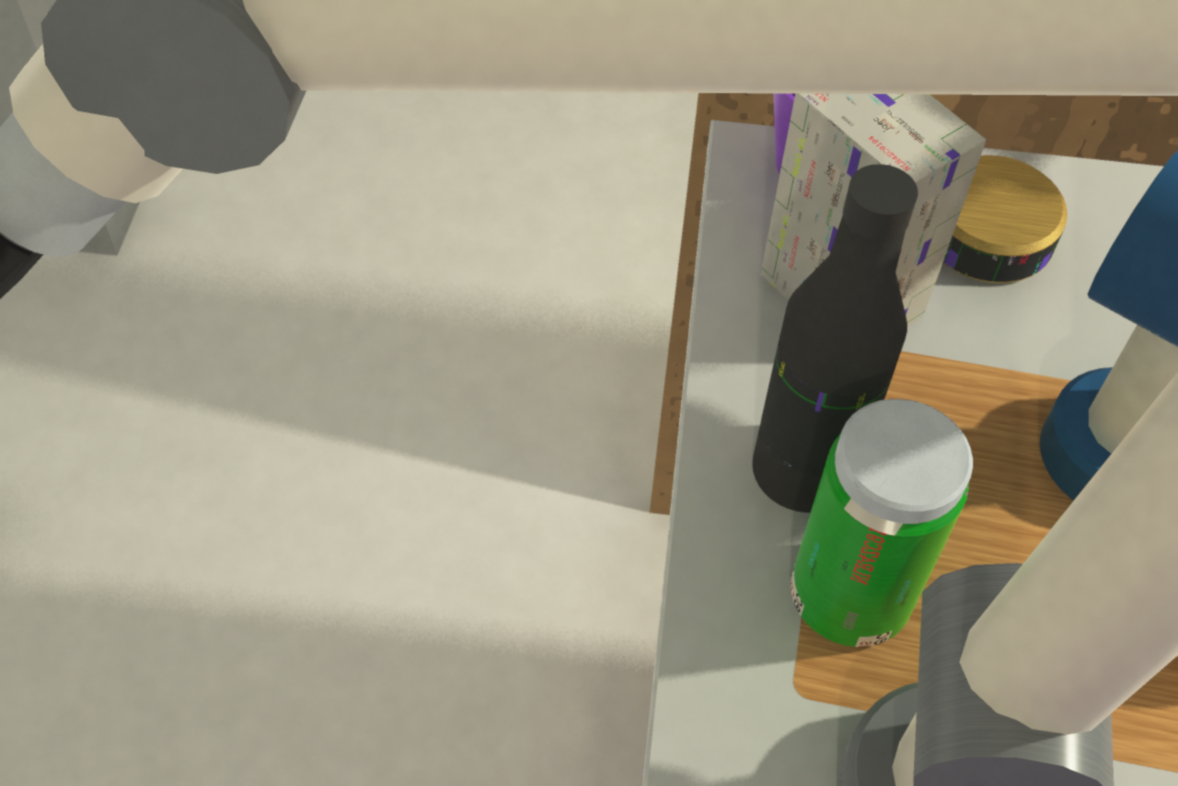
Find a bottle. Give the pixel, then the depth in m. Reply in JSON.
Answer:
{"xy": [837, 339], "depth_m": 0.657}

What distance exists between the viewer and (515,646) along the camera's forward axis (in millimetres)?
1685

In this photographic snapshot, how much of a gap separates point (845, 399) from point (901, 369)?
16.3 cm

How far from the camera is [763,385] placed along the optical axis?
32.58 inches

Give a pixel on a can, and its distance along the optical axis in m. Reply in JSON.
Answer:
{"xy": [1007, 223], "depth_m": 0.859}

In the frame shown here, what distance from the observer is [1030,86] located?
1.053ft

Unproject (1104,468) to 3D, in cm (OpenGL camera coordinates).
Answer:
(16.7, -2.5, -44.9)

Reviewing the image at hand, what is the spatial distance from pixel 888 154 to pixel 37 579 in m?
1.354

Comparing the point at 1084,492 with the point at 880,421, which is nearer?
the point at 1084,492

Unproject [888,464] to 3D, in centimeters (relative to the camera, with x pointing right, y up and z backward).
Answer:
(13.5, -3.2, -62.6)

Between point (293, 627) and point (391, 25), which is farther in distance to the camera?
point (293, 627)

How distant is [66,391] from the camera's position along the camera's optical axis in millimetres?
1884

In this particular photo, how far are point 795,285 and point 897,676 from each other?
250mm

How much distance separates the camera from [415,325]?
77.24 inches

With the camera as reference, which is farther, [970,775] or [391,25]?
[970,775]

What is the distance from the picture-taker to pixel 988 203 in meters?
0.868

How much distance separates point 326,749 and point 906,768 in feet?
3.600

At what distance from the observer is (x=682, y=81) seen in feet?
1.176

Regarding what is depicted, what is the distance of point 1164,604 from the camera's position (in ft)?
1.434
